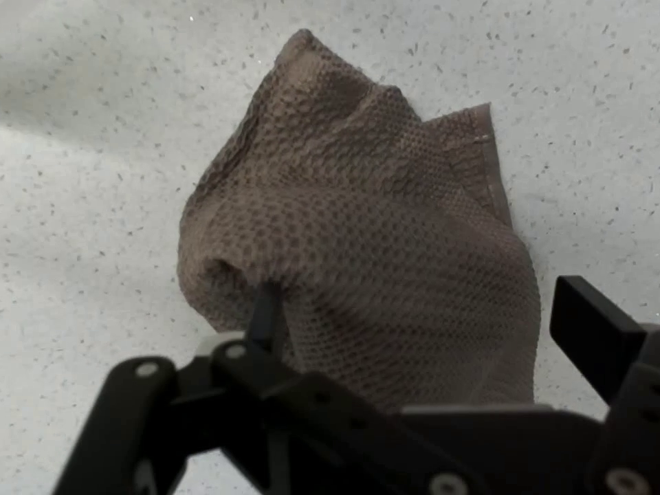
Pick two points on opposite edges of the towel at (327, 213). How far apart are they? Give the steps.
Real size ~ 17.4 cm
Edge pixels: (209, 165), (539, 300)
Size in pixels = sqrt((539 - 209)**2 + (300 - 165)**2) = 357 px
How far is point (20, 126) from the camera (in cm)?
24.1
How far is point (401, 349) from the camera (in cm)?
20.1
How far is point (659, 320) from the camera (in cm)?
28.5
